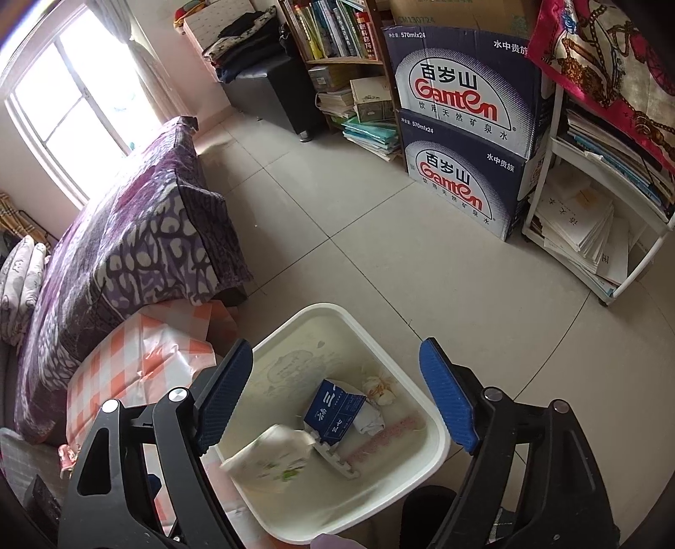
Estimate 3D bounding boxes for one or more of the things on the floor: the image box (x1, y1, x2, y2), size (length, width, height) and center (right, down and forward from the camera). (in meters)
1. blue water bottle box: [304, 379, 366, 446]; [0.115, 0.075, 0.092]; [-0.004, 0.251, 0.427] m

